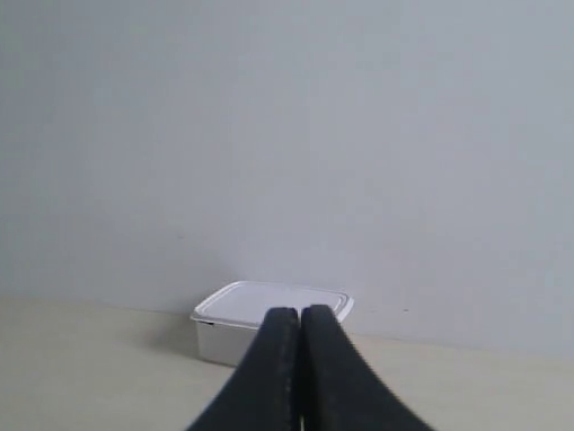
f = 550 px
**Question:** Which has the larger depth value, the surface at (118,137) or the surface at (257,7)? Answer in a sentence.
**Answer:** It would be the surface at (118,137).

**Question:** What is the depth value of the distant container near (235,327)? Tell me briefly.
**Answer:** Roughly 676 mm from the viewpoint.

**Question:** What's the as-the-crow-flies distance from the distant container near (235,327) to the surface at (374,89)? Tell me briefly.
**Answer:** Estimated: 332 mm.

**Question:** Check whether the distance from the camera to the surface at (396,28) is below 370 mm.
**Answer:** No

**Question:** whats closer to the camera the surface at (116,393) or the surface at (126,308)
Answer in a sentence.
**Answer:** It looks like the surface at (116,393) is nearer.

